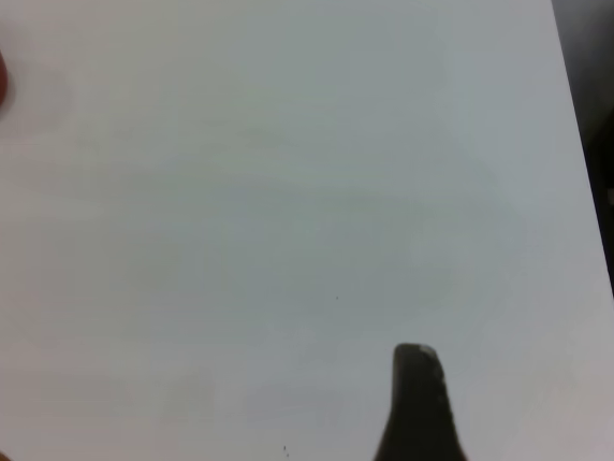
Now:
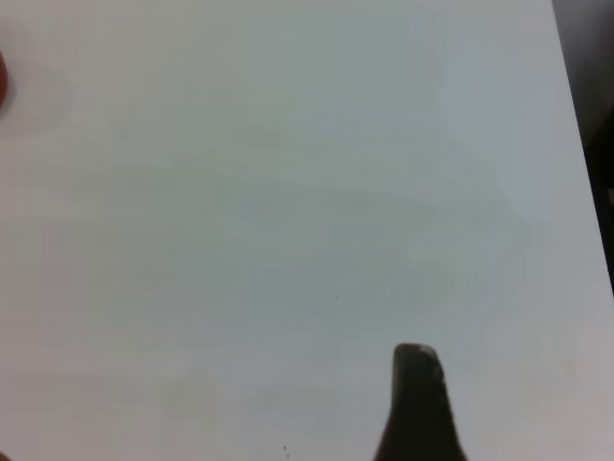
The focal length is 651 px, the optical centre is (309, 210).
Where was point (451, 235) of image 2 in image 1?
[450, 235]
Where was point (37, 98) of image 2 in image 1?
[36, 98]
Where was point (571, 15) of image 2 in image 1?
[571, 15]
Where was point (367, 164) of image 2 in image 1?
[366, 164]
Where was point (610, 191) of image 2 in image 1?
[609, 191]
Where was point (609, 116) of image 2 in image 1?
[608, 116]
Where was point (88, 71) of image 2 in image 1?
[88, 71]
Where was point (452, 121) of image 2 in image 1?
[451, 121]
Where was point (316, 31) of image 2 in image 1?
[315, 31]
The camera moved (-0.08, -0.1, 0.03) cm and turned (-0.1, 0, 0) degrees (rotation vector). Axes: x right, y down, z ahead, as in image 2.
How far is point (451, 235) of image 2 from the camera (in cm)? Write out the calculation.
Match in image 1: (450, 235)
Lens distortion: small
With the camera's turn undone = (450, 235) rotated by (0.1, 0, 0) degrees = (450, 234)
Parallax in x = 450 − 451 = -1 px, too small to triangulate
Depth by eye ≈ 50.4 cm
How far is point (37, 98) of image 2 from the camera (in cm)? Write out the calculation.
Match in image 1: (36, 98)
Lens distortion: small
With the camera's turn undone = (36, 98) rotated by (0.1, 0, 0) degrees = (36, 97)
Parallax in x = 36 − 37 = -1 px, too small to triangulate
Depth by eye ≈ 53.4 cm
